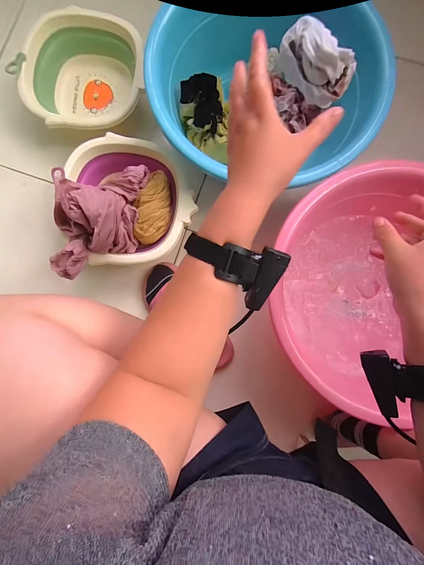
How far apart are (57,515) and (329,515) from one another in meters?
0.168

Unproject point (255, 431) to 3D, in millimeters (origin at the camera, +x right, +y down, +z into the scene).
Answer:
(59, 203, 361)

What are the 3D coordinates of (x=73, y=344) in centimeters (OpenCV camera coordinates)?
(-13.4, 6.0, 25.6)

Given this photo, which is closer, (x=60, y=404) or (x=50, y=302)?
(x=60, y=404)

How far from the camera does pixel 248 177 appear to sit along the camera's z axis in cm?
25.6

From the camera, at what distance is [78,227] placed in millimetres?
506

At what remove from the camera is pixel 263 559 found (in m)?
0.134

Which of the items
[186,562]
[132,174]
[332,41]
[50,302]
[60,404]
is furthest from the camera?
[132,174]

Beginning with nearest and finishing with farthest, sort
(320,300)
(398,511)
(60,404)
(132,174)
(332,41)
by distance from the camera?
(60,404) → (398,511) → (332,41) → (132,174) → (320,300)

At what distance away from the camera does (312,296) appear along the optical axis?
1.858ft

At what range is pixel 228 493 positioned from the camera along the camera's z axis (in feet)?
0.586

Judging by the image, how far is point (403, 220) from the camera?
0.361 metres

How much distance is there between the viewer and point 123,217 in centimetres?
51.7

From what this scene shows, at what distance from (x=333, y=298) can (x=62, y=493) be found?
0.555m

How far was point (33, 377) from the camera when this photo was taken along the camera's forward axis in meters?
0.219

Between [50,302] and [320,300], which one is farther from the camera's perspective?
[320,300]

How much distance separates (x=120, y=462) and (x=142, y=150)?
57.4 cm

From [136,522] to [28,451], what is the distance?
110 millimetres

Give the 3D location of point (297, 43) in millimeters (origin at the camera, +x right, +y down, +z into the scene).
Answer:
(123, -345, 383)

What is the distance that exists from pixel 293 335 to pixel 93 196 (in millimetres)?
454

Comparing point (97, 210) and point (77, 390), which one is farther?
point (97, 210)

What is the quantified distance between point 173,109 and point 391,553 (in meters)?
0.670

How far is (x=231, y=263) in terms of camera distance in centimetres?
25.4
